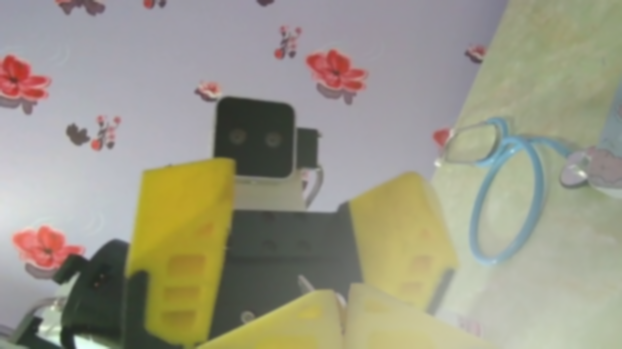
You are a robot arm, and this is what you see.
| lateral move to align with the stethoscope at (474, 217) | Right: 16.8 cm. |
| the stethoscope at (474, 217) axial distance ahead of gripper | 34.5 cm. |
